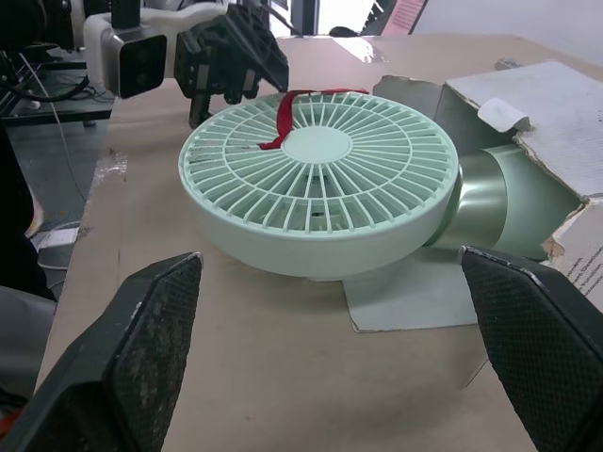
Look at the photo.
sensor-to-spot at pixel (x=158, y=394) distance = 6.9 cm
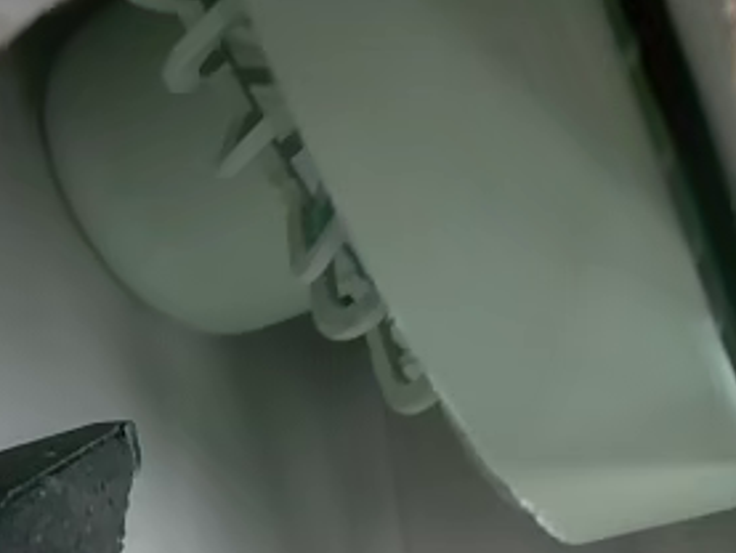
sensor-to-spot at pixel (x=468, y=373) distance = 8.7 cm
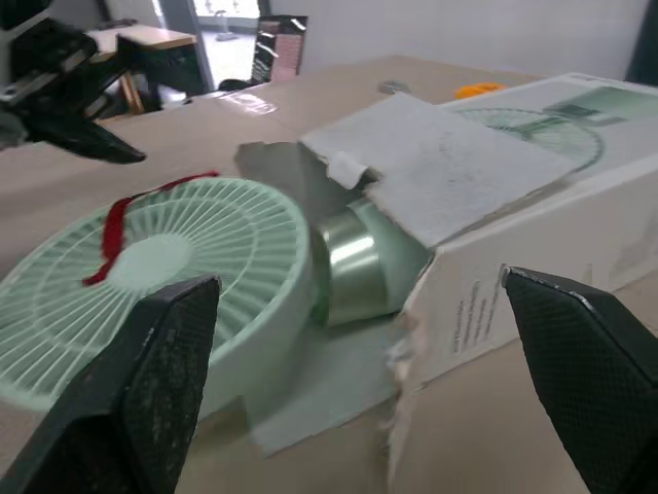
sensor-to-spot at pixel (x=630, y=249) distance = 20.7 cm
